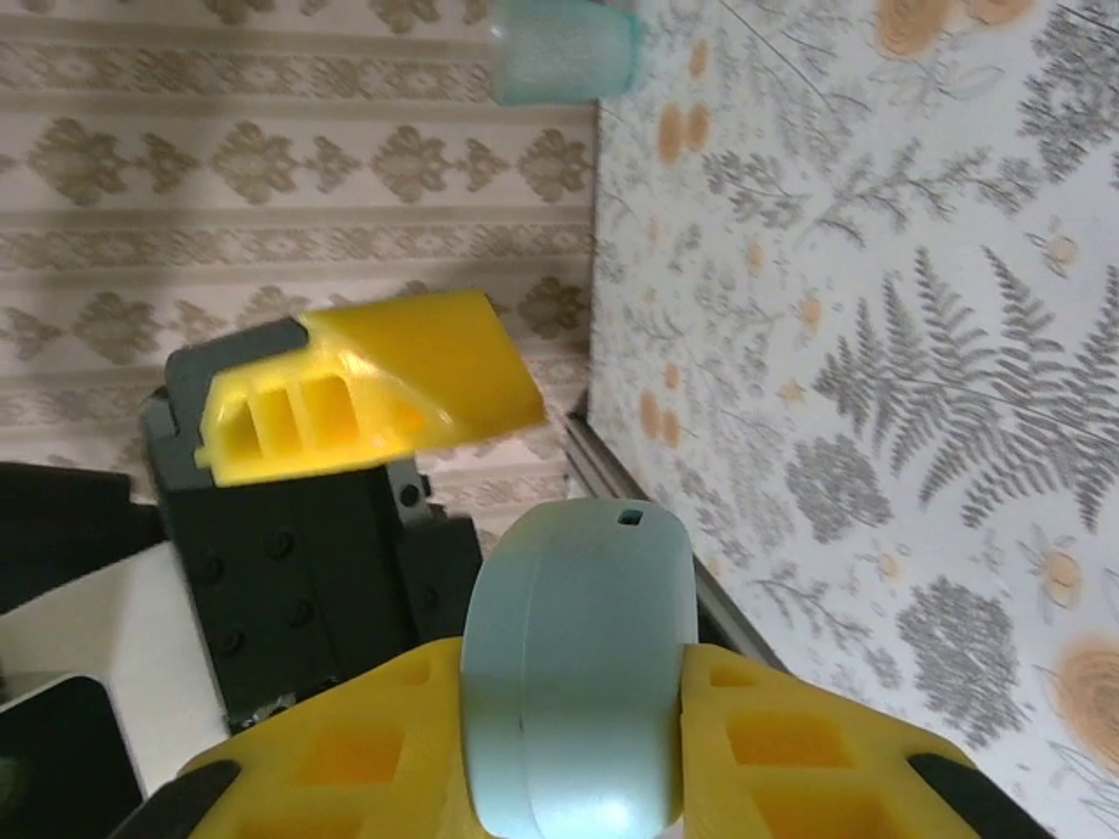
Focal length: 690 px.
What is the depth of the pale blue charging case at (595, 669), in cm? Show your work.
Real size ≈ 2.5 cm
Edge pixels: (462, 669), (681, 669)
Size in the image = 681 − 462 = 219 px
Depth = focal length × real size ÷ size in the image = 690 × 2.5 ÷ 219 = 7.9 cm
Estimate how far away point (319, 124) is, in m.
0.598
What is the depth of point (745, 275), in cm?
38.3
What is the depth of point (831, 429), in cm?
32.1
